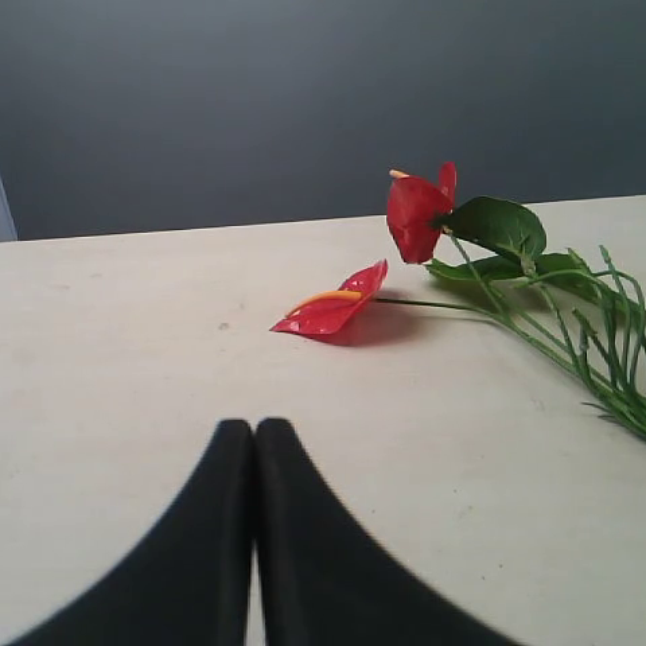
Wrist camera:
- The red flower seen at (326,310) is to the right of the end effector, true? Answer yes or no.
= yes
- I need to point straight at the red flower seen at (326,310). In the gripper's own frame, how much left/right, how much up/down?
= 0.061 m right, 0.121 m down
